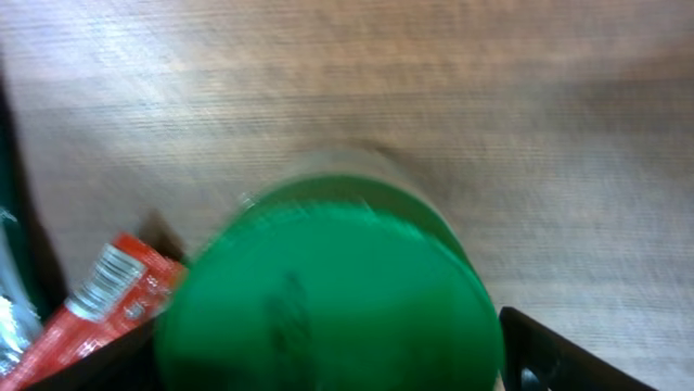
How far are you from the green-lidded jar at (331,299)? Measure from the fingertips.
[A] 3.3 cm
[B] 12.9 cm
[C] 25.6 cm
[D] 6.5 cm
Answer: [A] 3.3 cm
